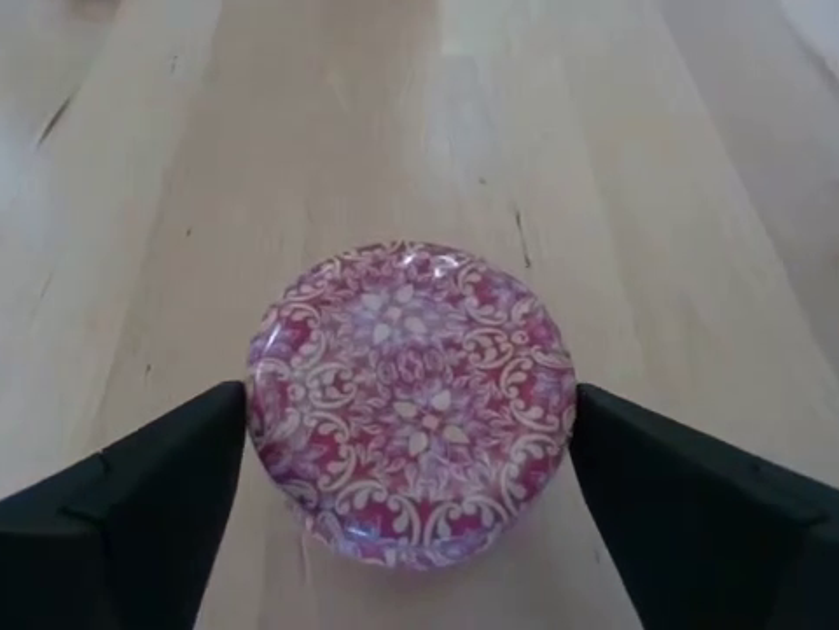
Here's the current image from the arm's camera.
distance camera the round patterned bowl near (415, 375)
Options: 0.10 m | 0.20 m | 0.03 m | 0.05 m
0.10 m

